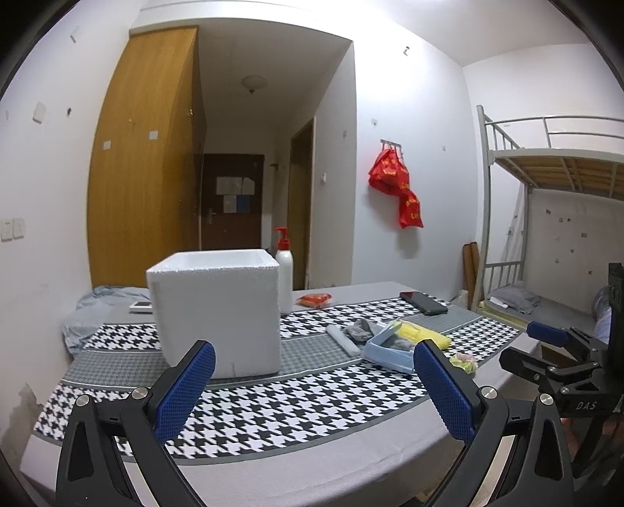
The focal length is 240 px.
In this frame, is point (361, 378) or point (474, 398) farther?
point (361, 378)

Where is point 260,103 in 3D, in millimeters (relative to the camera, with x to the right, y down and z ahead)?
(-734, -2310, 2668)

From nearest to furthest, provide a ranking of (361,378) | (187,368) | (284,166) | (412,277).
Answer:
(187,368), (361,378), (412,277), (284,166)

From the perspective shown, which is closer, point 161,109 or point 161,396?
point 161,396

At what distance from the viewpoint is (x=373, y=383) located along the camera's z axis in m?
0.31

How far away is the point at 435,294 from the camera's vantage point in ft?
6.80

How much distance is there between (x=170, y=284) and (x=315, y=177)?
2.15 m

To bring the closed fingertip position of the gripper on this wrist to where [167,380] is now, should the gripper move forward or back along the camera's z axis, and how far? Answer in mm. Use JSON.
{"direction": "back", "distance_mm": 56}

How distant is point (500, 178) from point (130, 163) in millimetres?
3172

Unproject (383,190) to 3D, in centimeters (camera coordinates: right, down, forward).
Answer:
(49.6, -57.1, 158.6)

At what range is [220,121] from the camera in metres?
3.14

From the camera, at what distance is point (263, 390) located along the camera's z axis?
0.951ft

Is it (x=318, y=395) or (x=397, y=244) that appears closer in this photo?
(x=318, y=395)

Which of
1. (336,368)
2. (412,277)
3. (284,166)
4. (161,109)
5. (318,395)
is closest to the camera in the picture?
(318,395)

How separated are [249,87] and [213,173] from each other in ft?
5.55

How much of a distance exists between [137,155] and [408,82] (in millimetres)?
2218

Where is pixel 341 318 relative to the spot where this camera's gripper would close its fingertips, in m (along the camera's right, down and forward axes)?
(0.062, 0.073, 0.408)

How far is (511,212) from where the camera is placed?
1.74m

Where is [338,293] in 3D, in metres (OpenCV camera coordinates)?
(0.075, 0.066, 0.722)

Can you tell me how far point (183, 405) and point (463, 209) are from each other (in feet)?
8.50

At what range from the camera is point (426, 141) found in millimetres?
1703

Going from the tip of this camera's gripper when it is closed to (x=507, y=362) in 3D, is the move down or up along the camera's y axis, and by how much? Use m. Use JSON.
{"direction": "down", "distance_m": 0.035}

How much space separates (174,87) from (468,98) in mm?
2983

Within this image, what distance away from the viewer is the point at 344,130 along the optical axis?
161.9 cm

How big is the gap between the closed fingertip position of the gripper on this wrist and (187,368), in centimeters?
7.0

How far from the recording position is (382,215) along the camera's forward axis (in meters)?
1.67

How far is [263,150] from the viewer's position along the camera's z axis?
368.6 centimetres
